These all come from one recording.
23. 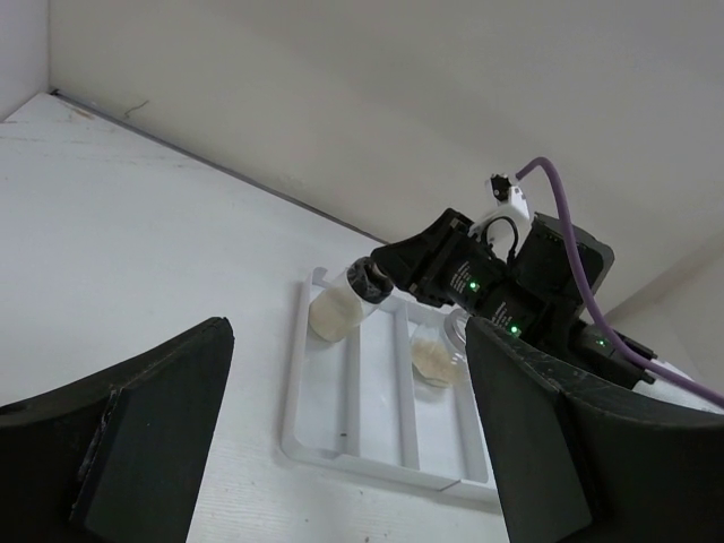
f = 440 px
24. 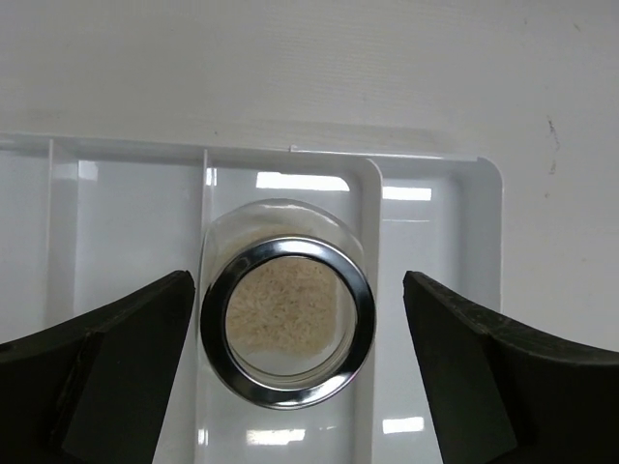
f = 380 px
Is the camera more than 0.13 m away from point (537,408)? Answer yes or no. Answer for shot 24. no
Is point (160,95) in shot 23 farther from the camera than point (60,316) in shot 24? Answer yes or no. yes
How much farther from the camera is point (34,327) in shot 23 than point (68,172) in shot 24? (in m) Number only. 0.197
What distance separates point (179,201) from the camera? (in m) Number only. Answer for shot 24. 0.235
